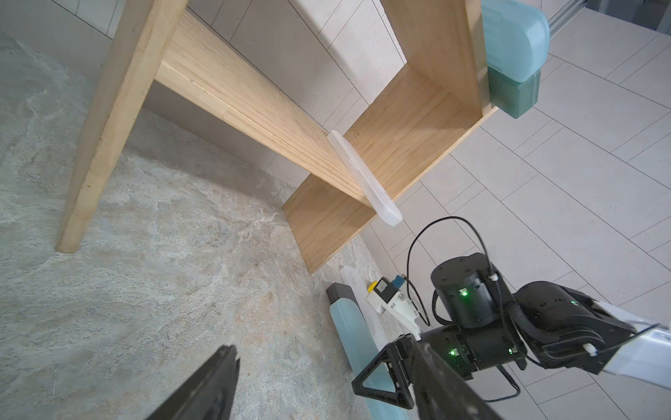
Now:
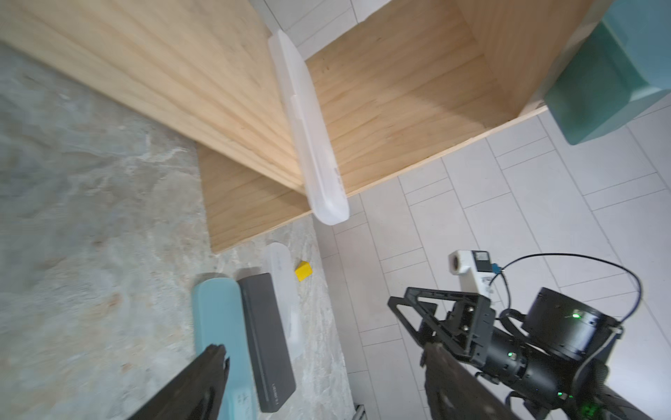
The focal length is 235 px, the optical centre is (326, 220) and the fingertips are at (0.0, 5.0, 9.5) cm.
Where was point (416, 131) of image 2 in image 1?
[424, 147]
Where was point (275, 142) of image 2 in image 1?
[344, 174]
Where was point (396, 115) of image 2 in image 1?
[409, 143]
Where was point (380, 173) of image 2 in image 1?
[409, 179]
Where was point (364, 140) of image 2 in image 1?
[393, 164]
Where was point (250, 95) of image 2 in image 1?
[328, 157]
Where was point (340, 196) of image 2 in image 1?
[391, 203]
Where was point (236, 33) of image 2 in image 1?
[314, 134]
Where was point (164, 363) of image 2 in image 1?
[302, 336]
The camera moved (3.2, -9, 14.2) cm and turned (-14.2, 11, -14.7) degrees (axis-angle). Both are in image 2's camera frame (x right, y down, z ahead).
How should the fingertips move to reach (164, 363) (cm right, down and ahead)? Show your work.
Match in image 1: (302, 336)
Lens distortion: small
With the camera's turn undone = (302, 336) rotated by (14.2, -11, 14.7) degrees = (238, 259)
Disparity in y = 259 − 363 = -104 px
Pixels from centre = 259 − 220 = 39 px
Depth = (focal length × move down − pixels from centre × move ahead) ÷ disparity = (235 × (-9) − 39 × 14.2) ÷ (-104) = (-2115 − 553.8) ÷ (-104) = -2668.8 ÷ (-104) = 25.7 cm
Right of the camera ≈ -17.7 cm
Down from the camera ≈ 14.6 cm
From the fingertips = (right, down, depth) − fingertips = (-17.7, 14.6, 25.7) − (0.0, 5.0, 9.5) = (-17.7, 9.6, 16.2) cm
Between the fingers? no
